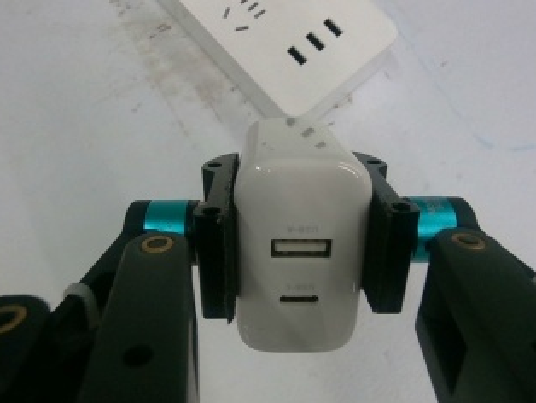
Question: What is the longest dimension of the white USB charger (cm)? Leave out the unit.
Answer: 6.2

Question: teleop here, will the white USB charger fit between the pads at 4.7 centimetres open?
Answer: yes

